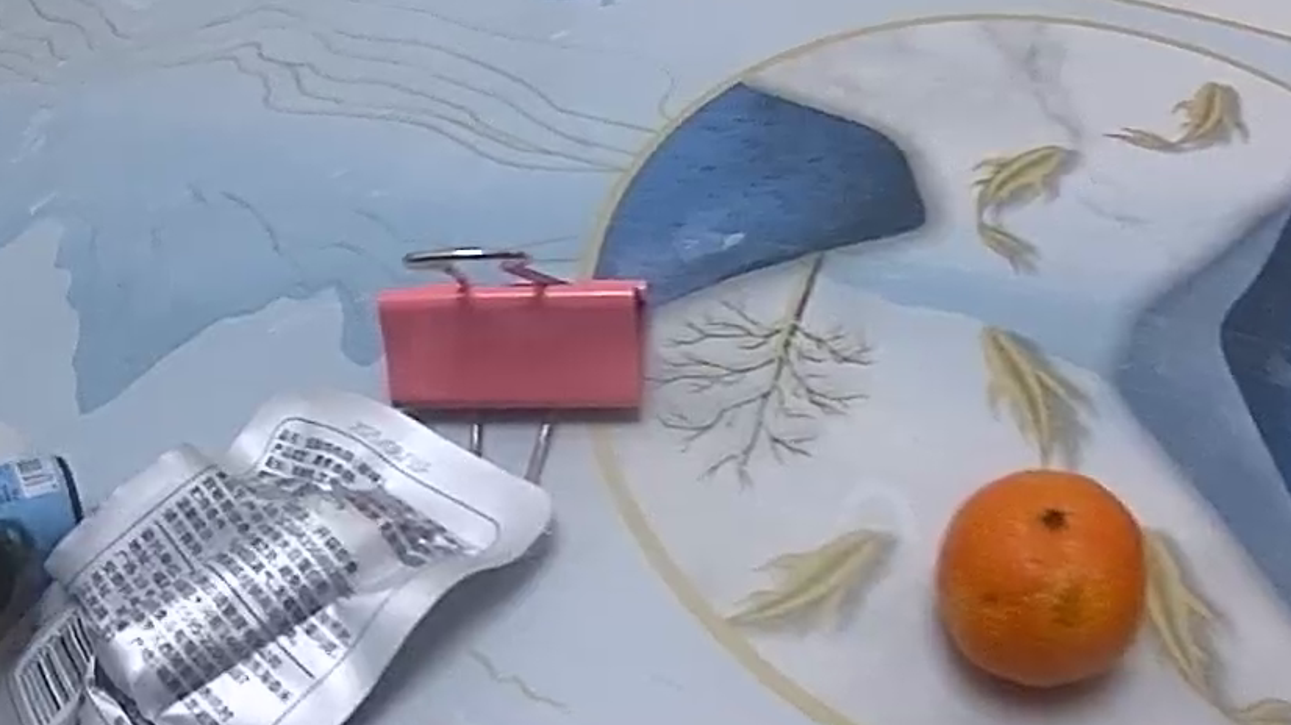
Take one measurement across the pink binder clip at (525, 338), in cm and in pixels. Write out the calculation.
Physical size ≈ 5.3 cm
Opposite edges: (379, 335), (647, 341)
Apparent size = √((647 − 379)² + (341 − 335)²) = 268 px
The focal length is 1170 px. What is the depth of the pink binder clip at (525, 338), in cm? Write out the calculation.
Distance = focal length × physical size / apparent size = 1170 × 5.3 / 268 = 23.1 cm
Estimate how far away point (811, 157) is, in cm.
28.3
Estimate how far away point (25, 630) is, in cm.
20.1
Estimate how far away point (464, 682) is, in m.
0.202
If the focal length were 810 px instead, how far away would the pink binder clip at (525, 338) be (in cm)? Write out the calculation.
Distance = focal length × physical size / apparent size = 810 × 5.3 / 268 = 16.0 cm
